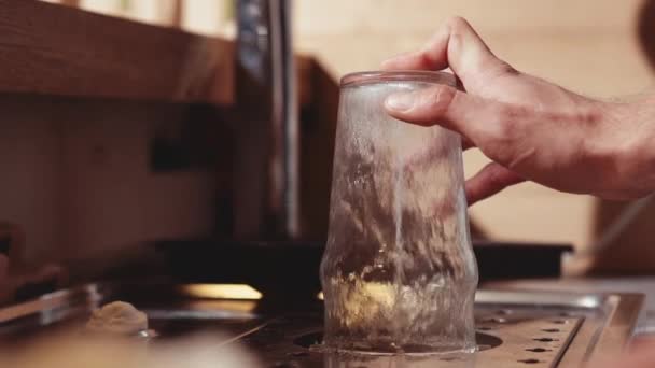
Query: How far away from the viewer does the upside-down glass near (396,228) sit (mm)?
Result: About 870 mm
Query: From end to end, how long is the upside-down glass near (396,228) (mm)?
Result: About 150 mm
Query: How broad is the upside-down glass near (396,228) (mm)?
Result: About 74 mm
